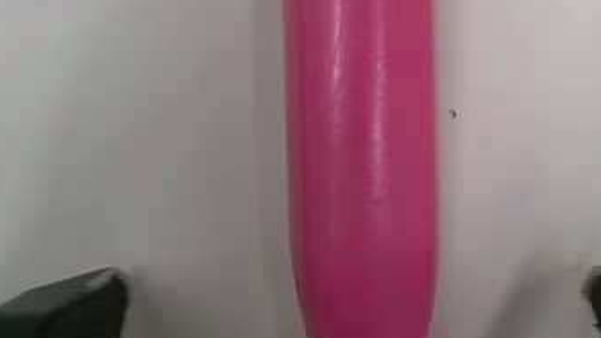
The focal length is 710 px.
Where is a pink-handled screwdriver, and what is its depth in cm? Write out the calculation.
Location: (356, 152)
Edges: (292, 241), (439, 238)
Span in pixels = sqrt((439 - 292)**2 + (241 - 238)**2) = 147 px
Actual span ~ 1.9 cm
Distance from the camera = focal length * actual span / span in pixels = 710 * 1.9 / 147 = 9.2 cm
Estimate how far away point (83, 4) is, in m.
0.100
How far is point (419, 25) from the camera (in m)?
0.088
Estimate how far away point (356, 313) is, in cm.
8.9
